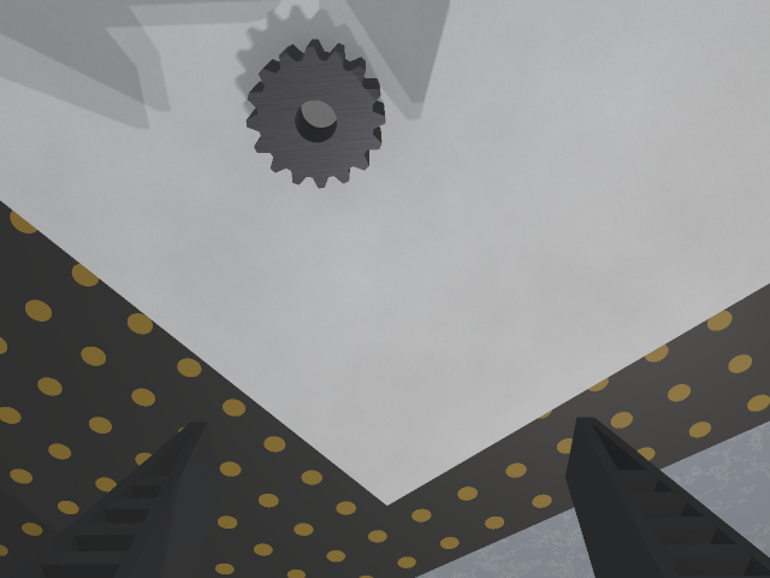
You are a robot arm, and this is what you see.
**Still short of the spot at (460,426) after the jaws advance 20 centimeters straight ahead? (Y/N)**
N

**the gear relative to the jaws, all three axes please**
Left by 2.4 centimeters / up by 4.0 centimeters / forward by 8.2 centimeters

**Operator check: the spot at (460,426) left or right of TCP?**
Right

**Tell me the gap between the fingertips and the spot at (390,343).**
11.0 centimeters

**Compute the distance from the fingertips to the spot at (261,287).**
11.1 centimeters

